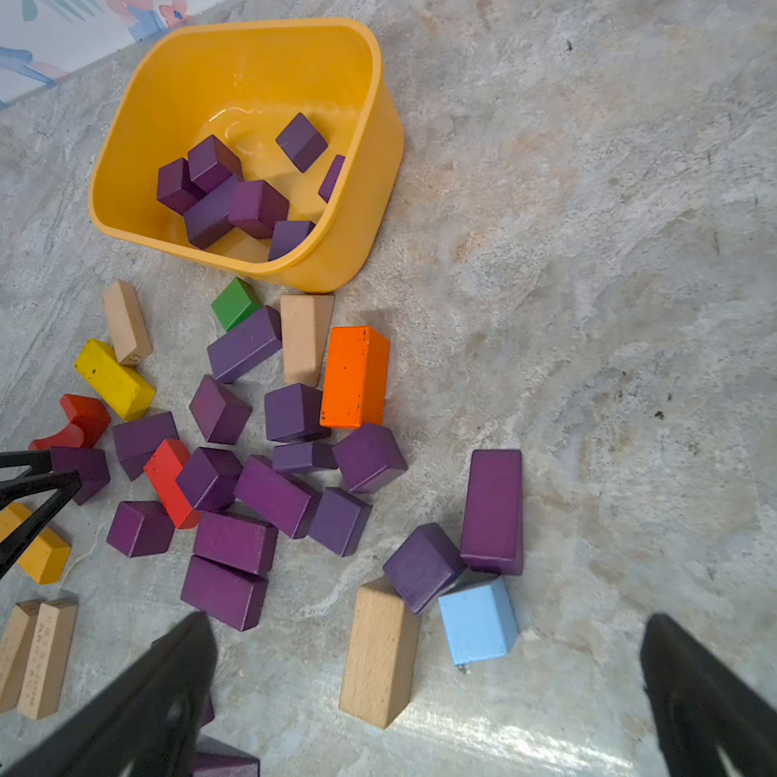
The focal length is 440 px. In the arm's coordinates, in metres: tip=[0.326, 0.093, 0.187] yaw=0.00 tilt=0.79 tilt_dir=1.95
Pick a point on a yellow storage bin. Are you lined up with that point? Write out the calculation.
Yellow storage bin: at (374, 168)
Spot straight below the gripper: (544, 558)
Offset right in the image ~ -0.096 m
Offset up in the image ~ 0.234 m
Image right, in the arm's axes = (cos(yaw), sin(yaw)) = (cos(0.00), sin(0.00)) = (1.000, 0.000)
Image up, in the arm's axes = (-sin(yaw), cos(yaw)) = (0.000, 1.000)
Move = offset right * image right + offset up * image up = -0.096 * (1.000, 0.000) + 0.234 * (0.000, 1.000) = (-0.096, 0.234) m
New position = tip + move = (0.326, 0.093) + (-0.096, 0.234) = (0.230, 0.327) m
Distance to move = sqrt((-0.096)**2 + 0.234**2) = 0.253 m
Lined up (within 0.02 m)? 0.253 >= 0.02, so no
